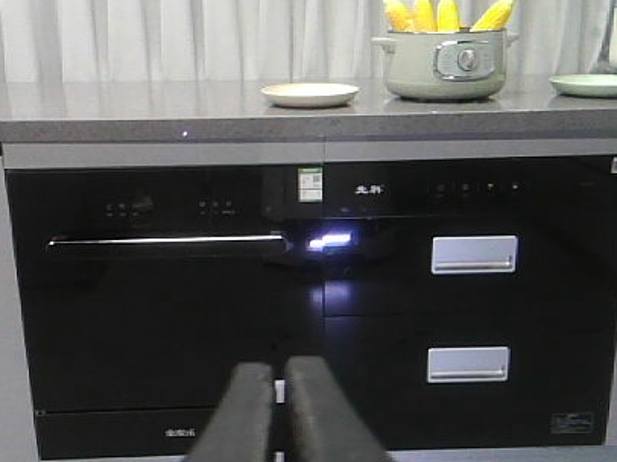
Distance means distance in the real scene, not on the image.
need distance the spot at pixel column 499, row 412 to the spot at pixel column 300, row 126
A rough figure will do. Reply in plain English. About 0.7 m, straight-line.
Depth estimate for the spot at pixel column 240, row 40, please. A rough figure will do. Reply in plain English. About 1.9 m.
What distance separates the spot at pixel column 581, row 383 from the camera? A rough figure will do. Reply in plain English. Close to 1.6 m.
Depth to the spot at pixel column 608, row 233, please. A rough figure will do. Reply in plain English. Close to 1.5 m.
